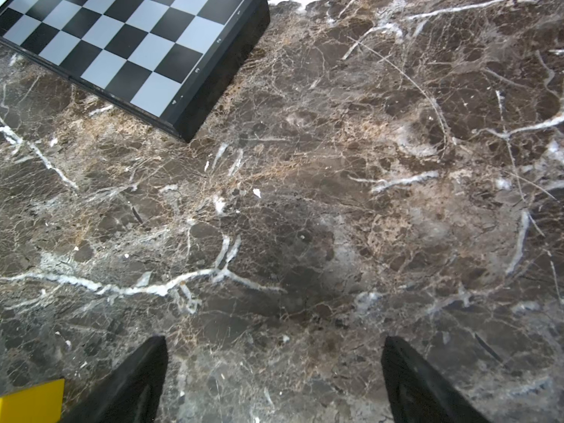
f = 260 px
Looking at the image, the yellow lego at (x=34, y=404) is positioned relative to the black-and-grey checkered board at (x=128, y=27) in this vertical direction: down.
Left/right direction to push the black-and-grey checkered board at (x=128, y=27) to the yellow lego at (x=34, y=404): left.
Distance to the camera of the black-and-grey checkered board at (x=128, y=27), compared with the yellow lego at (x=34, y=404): farther.
